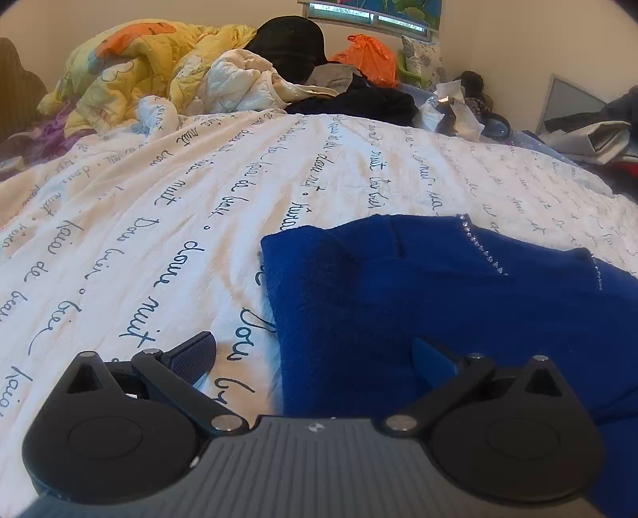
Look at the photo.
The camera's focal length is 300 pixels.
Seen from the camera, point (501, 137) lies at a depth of 727 mm.
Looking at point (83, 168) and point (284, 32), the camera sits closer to point (83, 168).
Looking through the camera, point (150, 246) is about 202 mm away.
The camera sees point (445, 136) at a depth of 518 mm.
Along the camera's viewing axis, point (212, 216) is 236 mm out.
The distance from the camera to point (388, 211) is 261 mm.
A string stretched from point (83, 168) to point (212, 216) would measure 235 mm.
